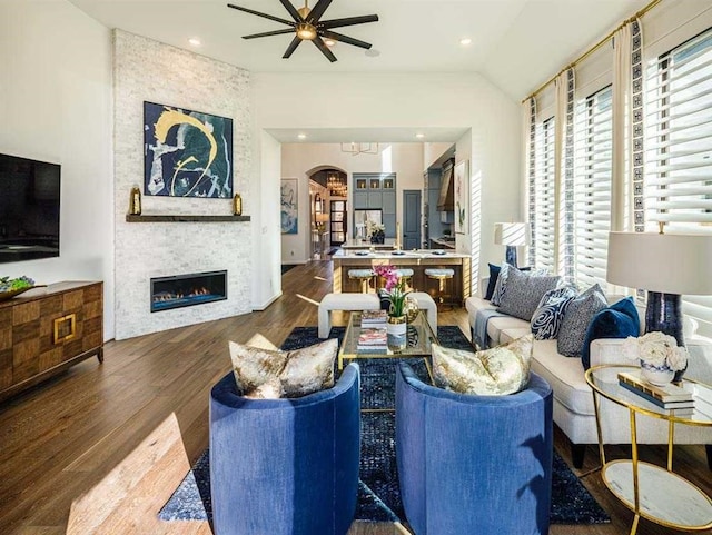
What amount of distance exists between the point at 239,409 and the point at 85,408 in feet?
7.64

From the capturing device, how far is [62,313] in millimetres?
3547

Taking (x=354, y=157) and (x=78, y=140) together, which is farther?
(x=354, y=157)

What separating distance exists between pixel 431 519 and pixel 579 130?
4.39 m

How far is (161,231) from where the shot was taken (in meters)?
5.48

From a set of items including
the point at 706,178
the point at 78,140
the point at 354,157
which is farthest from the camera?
the point at 354,157

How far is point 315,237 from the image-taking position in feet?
52.4

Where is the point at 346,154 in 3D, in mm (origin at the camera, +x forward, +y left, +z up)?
(12547, 291, 3489)

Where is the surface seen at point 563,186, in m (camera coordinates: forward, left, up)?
(4.74, -2.41, 0.94)

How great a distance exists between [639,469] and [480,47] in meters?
5.18

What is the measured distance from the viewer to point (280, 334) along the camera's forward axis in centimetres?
525

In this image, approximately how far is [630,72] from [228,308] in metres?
5.56

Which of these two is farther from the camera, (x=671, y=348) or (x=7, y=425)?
(x=7, y=425)

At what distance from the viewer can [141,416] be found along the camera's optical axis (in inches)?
118

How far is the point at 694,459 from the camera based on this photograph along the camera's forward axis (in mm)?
2396

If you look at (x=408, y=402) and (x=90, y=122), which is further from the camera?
(x=90, y=122)

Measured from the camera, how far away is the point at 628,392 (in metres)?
1.92

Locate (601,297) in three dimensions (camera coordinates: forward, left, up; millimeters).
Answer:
(2836, -1705, -209)

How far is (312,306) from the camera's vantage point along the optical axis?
23.0 feet

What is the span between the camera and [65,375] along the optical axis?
149 inches

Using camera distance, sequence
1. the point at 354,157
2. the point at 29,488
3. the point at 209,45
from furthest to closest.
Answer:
the point at 354,157 → the point at 209,45 → the point at 29,488

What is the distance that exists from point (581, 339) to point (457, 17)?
3844 millimetres

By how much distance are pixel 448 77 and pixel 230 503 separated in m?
6.43
